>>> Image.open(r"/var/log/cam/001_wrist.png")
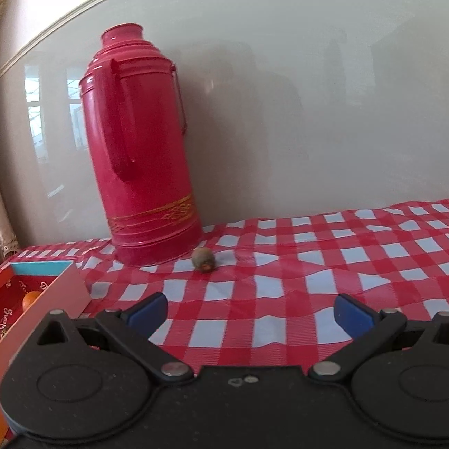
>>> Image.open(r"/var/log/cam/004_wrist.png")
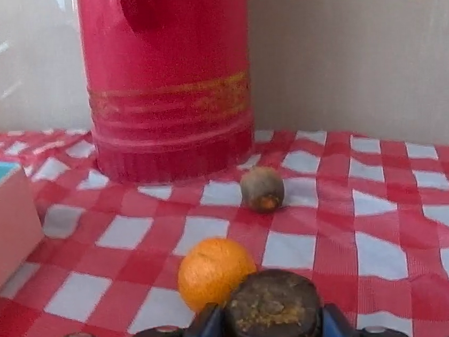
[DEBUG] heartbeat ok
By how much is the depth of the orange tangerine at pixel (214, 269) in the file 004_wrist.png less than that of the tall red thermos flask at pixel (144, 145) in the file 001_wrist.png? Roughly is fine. 11 centimetres
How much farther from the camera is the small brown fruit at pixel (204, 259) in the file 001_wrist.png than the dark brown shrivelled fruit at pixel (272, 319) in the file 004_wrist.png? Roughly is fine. 18 centimetres
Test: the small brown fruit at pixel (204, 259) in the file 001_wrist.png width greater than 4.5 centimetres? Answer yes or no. no
